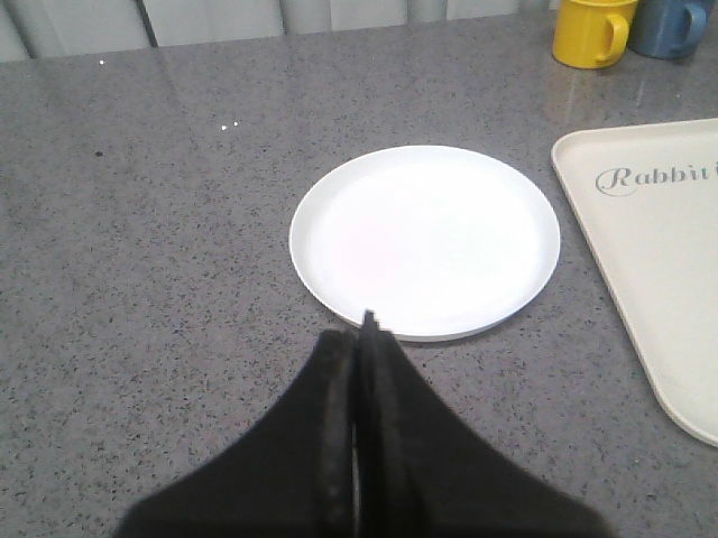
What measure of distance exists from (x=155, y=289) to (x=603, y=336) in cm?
29.7

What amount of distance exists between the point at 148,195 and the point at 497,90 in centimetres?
33.6

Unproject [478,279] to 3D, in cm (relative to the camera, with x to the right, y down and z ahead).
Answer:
(8.0, 2.4, 37.1)

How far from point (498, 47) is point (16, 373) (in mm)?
526

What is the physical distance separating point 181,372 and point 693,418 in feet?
0.949

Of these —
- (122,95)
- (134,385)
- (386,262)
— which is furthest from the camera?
(122,95)

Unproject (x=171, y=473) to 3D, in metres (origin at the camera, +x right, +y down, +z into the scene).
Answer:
(-0.101, 0.123, 0.297)

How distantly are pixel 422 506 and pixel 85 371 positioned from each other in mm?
340

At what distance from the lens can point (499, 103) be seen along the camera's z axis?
20.35 inches

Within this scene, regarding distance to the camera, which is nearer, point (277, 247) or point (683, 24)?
point (277, 247)

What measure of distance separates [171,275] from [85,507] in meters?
0.159

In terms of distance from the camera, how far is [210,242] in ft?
1.378

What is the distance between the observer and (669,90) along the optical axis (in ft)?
1.655

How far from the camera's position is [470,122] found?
50.0 centimetres

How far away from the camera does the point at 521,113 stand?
502 millimetres

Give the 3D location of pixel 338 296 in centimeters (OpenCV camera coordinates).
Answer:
(-1.4, 3.5, 36.6)

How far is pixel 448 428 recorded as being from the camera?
3.13 inches

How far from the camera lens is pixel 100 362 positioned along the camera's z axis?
0.351m

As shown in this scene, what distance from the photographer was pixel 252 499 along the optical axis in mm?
60

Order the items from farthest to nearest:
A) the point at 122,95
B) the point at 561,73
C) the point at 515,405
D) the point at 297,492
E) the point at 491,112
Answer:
the point at 122,95 → the point at 561,73 → the point at 491,112 → the point at 515,405 → the point at 297,492

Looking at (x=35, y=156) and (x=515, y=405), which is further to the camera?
(x=35, y=156)

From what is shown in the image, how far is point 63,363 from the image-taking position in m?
0.353

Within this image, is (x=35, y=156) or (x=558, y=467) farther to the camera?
(x=35, y=156)
